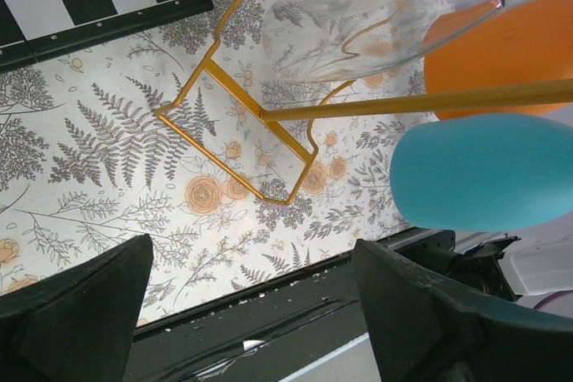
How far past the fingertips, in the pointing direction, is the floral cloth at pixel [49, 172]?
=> ~0.123 m
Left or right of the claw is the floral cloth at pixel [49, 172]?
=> left
